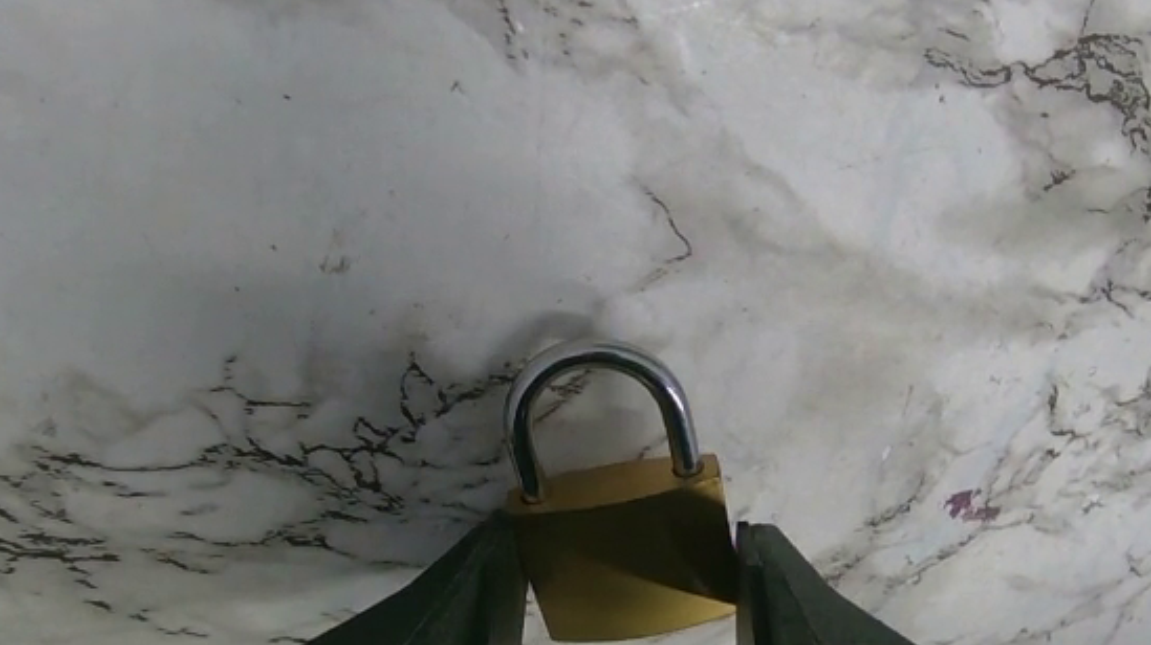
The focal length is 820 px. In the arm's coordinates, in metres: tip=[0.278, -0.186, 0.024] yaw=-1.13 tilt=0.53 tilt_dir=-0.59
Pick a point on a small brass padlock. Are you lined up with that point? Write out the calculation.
Small brass padlock: at (625, 543)
Going straight down, the gripper lands at: (630, 541)
Offset right in the picture ≈ -0.004 m
Offset up in the picture ≈ 0.004 m
Picture right, in the arm's axes = (cos(yaw), sin(yaw)) = (cos(-1.13), sin(-1.13)) = (0.427, -0.904)
Picture up, in the arm's axes = (-sin(yaw), cos(yaw)) = (0.904, 0.427)
Move = offset right × picture right + offset up × picture up = -0.004 × (0.427, -0.904) + 0.004 × (0.904, 0.427) = (0.002, 0.005) m
New position = tip + move = (0.278, -0.186) + (0.002, 0.005) = (0.280, -0.181) m
Length of the move = √(0.002² + 0.005²) = 0.005 m
Lined up (within 0.02 m)? 0.005 < 0.02, so yes
